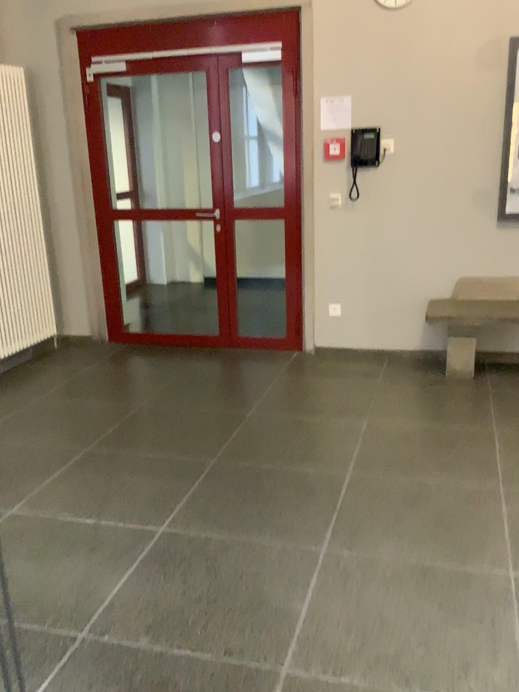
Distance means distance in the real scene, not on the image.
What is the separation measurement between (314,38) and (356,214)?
119cm

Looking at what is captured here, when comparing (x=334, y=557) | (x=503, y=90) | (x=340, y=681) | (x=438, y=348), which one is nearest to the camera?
(x=340, y=681)

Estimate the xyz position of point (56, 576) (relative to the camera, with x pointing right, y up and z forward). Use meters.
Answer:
(-0.76, -0.86, 2.57)

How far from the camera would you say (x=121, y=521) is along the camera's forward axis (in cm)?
297

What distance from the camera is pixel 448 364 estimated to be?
15.1 ft

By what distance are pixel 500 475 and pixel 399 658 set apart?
141cm

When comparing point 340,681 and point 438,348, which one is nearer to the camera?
point 340,681

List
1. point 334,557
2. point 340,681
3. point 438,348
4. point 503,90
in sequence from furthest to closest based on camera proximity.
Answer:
point 438,348 → point 503,90 → point 334,557 → point 340,681

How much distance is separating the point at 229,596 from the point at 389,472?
1.20 m

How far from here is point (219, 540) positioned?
2801mm

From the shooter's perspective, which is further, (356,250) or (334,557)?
(356,250)

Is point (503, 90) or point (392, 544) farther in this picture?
point (503, 90)

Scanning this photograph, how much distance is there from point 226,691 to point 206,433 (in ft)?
6.52

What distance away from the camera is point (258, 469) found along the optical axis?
345 centimetres

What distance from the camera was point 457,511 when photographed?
2967 millimetres

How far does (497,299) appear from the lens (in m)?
4.75

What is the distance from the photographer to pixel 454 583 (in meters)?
2.47

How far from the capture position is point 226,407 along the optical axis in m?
4.30

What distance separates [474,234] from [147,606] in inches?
135

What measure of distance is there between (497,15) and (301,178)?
61.8 inches

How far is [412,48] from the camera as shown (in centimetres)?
458

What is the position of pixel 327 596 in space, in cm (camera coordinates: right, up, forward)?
(24, -88, 242)

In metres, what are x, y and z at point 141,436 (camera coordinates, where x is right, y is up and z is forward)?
(-0.66, -0.51, 3.89)
